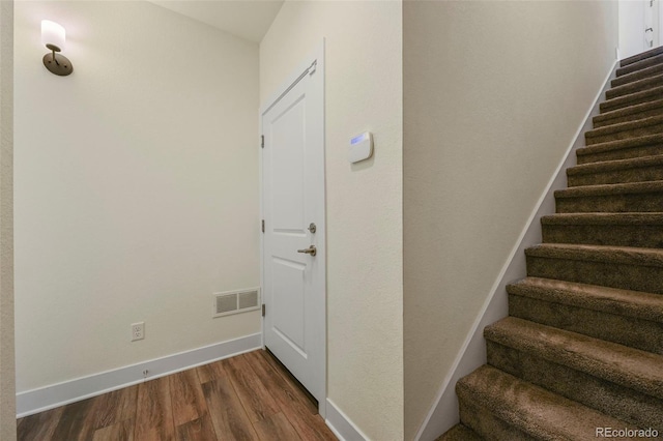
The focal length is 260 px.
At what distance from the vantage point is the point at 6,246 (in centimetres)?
73

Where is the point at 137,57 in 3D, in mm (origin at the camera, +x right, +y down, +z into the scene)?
(-1362, -1144, 1847)

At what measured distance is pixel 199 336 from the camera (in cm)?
204

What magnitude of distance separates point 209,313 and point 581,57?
3.66 m

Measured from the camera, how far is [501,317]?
138 centimetres

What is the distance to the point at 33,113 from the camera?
1.54m

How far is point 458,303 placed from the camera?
1185 mm

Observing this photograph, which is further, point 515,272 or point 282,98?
point 282,98

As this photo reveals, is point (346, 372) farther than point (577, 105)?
No

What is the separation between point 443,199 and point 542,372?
0.83m

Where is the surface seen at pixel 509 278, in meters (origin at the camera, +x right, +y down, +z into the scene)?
(0.96, 0.32, 1.43)

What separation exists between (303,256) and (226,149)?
1173 millimetres

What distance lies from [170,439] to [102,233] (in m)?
1.29

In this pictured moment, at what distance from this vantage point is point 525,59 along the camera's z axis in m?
1.55

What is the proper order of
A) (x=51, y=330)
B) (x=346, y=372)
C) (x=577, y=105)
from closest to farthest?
(x=346, y=372) < (x=51, y=330) < (x=577, y=105)

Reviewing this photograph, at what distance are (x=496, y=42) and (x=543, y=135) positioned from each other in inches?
28.0

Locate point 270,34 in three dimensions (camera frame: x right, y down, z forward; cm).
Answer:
(-49, -149, 212)

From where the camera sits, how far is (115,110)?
1772mm

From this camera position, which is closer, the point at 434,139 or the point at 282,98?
the point at 434,139

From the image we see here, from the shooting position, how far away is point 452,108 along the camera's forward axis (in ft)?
3.79

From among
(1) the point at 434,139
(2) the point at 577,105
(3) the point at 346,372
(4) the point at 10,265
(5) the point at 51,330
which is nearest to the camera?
(4) the point at 10,265

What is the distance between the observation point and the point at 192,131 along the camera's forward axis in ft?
6.66

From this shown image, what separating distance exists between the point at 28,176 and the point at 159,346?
1.32 m
